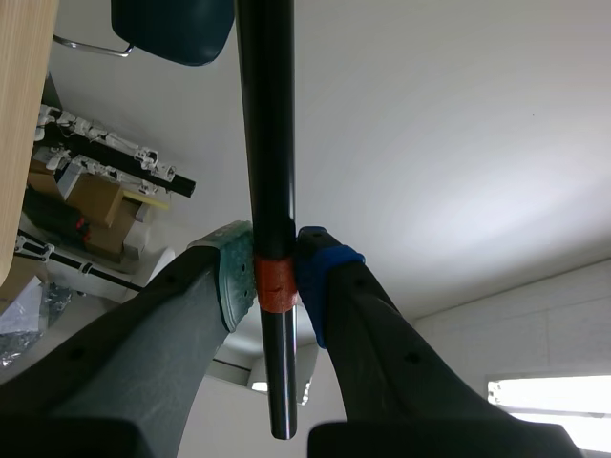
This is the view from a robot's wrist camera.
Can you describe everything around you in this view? My two gripper fingers are closed around a dark rod with a coloured band on it. Behind it is a plain pale surface, with cardboard boxes, clear plastic and some mechanical equipment at the left. A bright rectangular area shows at the lower right, and part of a light wooden surface is at the left edge.
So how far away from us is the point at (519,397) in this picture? around 5.6 ft
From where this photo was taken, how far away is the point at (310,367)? around 8.3 ft
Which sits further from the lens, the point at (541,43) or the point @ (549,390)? the point @ (549,390)
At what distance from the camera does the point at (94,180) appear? around 6.8 ft
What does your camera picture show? It shows my gripper holding a slim rod in a room with pale surfaces and some boxes and equipment off to one side.
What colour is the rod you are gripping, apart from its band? The rod is black.
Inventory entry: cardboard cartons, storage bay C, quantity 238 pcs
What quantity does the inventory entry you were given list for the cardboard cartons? 238 pcs
